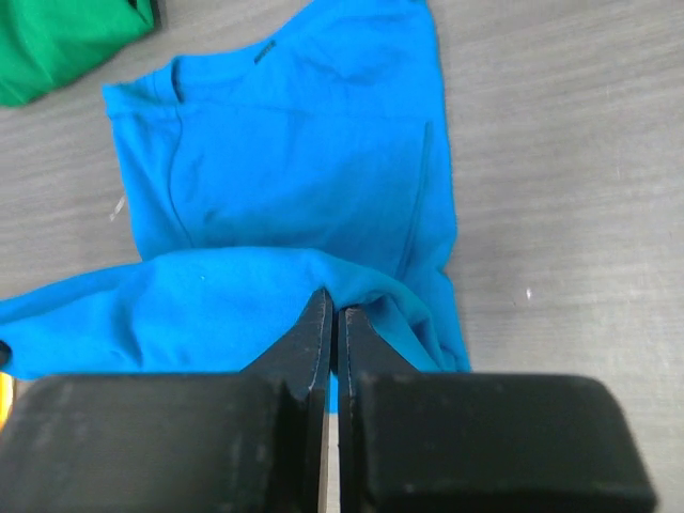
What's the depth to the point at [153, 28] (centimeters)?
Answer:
31.3 cm.
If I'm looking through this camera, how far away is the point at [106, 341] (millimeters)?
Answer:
180 mm.
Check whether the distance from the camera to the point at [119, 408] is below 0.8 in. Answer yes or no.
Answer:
No.
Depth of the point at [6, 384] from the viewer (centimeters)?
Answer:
38.4 cm.
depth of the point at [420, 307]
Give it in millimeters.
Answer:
193 mm.
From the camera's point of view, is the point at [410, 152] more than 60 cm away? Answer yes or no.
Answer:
No.
